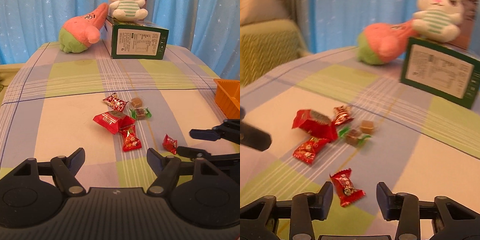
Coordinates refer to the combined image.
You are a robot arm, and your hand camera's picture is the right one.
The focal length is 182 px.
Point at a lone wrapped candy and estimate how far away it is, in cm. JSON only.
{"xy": [346, 189], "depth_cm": 19.3}
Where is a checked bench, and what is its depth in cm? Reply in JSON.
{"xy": [439, 149], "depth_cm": 27.2}
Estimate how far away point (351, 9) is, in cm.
87.3
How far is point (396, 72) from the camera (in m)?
0.50
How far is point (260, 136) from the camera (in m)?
0.15
